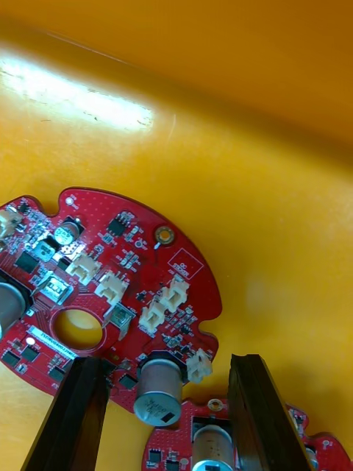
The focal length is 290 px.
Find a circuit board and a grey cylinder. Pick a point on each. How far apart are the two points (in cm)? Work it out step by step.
Circuit board: at (143, 283), depth ≈ 10.1 cm
Grey cylinder: at (158, 396), depth ≈ 9.9 cm
Gap across the image ≈ 3.9 cm
Depth gap = 10.1 - 9.9 = 0.2 cm
Total distance = √(gap across the image² + depth gap²) = √(3.9² + 0.2²) = 3.9 cm
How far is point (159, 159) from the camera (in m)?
0.10
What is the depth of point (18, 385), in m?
0.12
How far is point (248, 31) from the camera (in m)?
0.09
